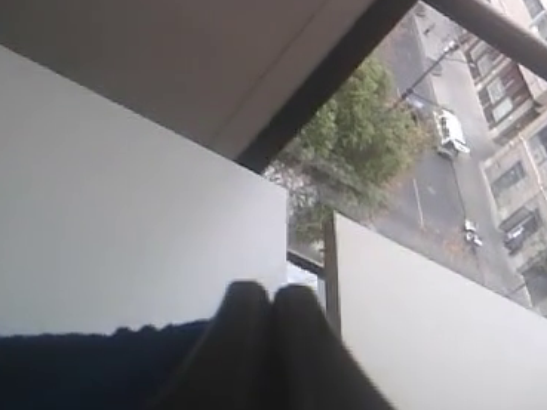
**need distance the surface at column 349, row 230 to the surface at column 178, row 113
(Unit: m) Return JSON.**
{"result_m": 0.418}

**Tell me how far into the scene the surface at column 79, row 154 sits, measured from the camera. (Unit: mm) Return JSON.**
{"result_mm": 696}

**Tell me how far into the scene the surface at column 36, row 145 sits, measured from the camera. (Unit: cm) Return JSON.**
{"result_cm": 67.1}

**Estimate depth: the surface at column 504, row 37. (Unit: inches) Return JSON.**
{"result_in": 48.5}

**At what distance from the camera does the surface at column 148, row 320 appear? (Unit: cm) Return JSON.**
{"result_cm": 61.6}

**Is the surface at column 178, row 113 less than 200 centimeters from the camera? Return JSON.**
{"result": true}

